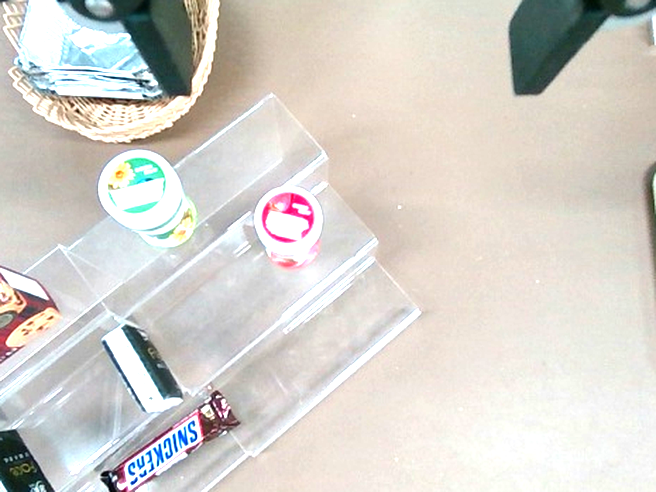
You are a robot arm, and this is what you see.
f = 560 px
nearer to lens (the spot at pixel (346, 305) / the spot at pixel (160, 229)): The spot at pixel (160, 229)
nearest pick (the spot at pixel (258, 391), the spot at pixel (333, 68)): The spot at pixel (258, 391)
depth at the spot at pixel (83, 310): 543 millimetres
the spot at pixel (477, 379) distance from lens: 578 millimetres
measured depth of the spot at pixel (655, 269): 612 millimetres
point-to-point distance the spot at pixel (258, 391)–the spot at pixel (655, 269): 441 millimetres
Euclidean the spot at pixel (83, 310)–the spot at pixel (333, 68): 387 millimetres
